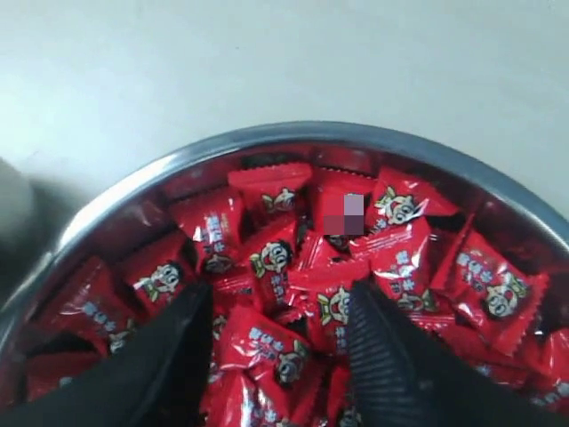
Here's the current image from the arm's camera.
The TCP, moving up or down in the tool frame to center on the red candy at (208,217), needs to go 0.2 inches up.
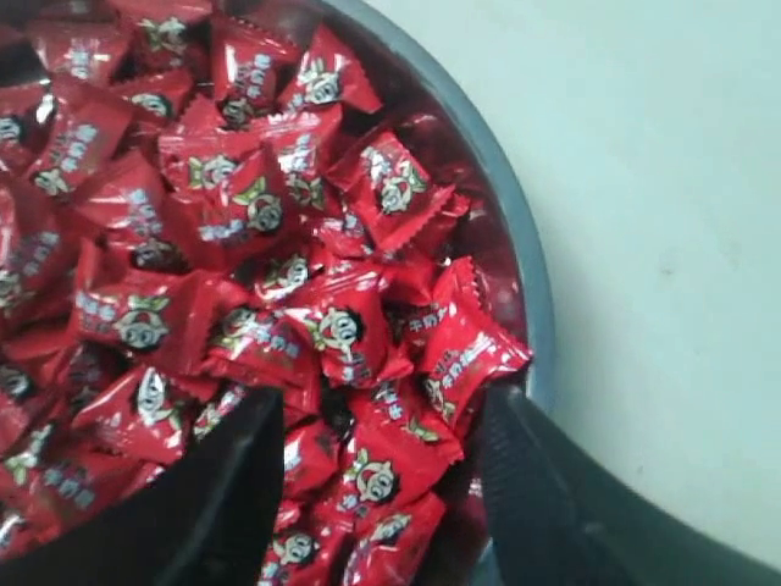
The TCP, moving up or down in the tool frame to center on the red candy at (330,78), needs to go 2.4 inches up.
